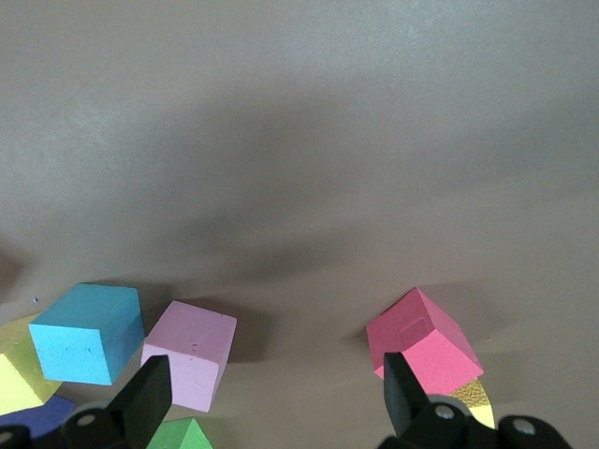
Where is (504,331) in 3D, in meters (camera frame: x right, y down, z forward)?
(0.185, 0.096, 0.327)

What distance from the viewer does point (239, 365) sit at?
364 millimetres

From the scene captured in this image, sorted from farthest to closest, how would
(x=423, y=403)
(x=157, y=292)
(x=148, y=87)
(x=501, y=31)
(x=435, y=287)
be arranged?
(x=157, y=292) > (x=435, y=287) > (x=148, y=87) > (x=501, y=31) > (x=423, y=403)

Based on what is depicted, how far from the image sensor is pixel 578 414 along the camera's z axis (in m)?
0.359

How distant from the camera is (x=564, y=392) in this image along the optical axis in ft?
1.146

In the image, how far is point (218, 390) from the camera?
0.381 metres

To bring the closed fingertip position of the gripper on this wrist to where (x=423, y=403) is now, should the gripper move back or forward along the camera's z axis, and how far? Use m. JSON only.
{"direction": "back", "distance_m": 0.051}

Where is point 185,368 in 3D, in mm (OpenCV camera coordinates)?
(-94, 115, 291)

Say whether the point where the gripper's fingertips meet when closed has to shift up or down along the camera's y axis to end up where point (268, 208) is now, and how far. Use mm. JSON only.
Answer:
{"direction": "up", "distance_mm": 74}

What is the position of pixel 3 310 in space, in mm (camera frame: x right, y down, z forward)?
(-299, 84, 359)

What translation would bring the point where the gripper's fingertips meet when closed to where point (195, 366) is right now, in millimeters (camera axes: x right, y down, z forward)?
(-75, 53, 126)

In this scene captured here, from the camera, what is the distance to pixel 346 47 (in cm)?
24.6

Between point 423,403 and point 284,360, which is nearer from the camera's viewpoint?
point 423,403

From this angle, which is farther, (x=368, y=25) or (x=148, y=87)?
(x=148, y=87)

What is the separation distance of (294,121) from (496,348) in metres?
0.276

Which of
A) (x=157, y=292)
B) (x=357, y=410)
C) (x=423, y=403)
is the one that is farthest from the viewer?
(x=357, y=410)

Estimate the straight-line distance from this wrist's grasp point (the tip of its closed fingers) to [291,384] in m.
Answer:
0.230

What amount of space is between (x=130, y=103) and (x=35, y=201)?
5.09 inches

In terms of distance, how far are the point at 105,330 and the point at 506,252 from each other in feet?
1.093

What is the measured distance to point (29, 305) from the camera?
13.94 inches

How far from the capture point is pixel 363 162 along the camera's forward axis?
0.276m

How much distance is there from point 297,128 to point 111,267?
0.693 ft

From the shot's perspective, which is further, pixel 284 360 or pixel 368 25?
pixel 284 360

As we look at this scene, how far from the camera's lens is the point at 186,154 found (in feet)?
0.930

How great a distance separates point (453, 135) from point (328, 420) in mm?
312

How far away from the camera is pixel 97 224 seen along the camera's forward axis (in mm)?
313

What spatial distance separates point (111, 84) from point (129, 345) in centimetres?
22.4
